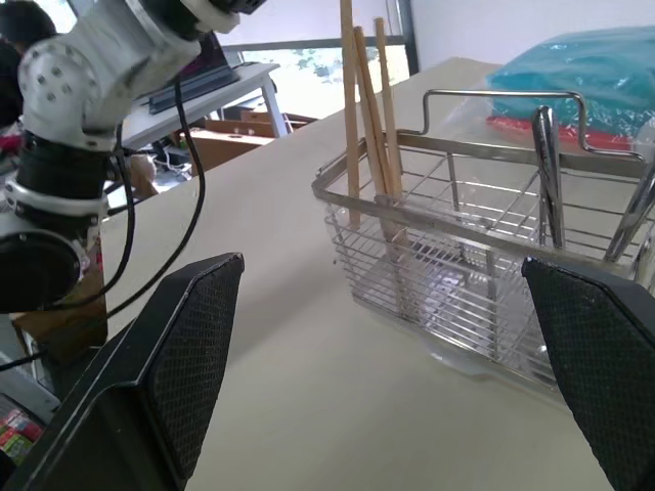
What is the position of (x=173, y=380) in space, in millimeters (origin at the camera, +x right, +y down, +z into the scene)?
(-23, 21, 63)

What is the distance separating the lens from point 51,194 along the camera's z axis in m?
0.280

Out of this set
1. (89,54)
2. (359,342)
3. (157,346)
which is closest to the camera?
(157,346)

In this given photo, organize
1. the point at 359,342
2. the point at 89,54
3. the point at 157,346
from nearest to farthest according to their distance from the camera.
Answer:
the point at 157,346 < the point at 89,54 < the point at 359,342

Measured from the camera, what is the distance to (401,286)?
338 mm

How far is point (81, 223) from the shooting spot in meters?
0.296

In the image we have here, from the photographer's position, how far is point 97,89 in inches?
10.28

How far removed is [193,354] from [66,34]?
0.280m

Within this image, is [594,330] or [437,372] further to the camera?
[437,372]

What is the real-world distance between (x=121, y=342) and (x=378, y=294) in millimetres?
329

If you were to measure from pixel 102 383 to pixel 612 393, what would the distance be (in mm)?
82

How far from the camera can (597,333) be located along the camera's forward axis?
0.073 m

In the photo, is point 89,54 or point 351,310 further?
point 351,310

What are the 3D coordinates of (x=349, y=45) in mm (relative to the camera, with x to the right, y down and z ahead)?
(19, -138, 276)

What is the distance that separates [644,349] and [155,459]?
7.8 centimetres

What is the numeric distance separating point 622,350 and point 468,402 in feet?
0.790

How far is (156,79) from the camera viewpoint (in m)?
0.278

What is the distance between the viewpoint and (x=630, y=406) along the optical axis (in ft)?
0.215

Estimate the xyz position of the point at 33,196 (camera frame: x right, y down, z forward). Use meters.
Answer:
(-0.199, -0.034, 0.275)

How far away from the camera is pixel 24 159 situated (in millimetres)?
274

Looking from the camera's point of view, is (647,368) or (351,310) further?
(351,310)

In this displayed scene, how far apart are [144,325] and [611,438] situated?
8.2cm

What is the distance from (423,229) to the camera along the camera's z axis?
0.251 meters
